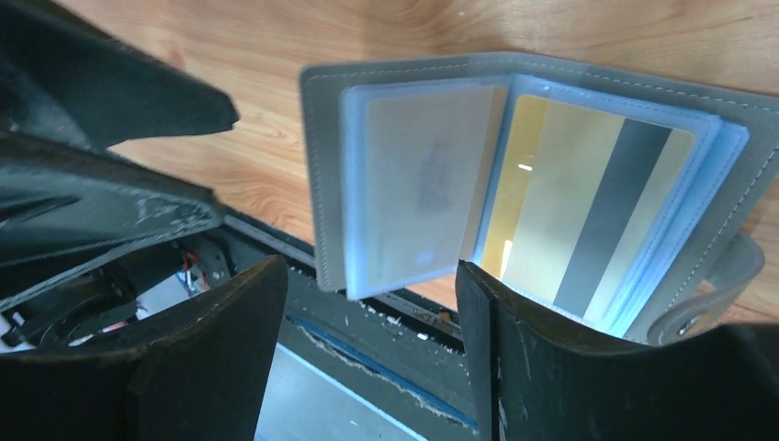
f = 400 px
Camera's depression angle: 43°
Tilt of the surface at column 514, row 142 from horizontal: 1°
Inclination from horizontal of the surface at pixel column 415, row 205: 55°
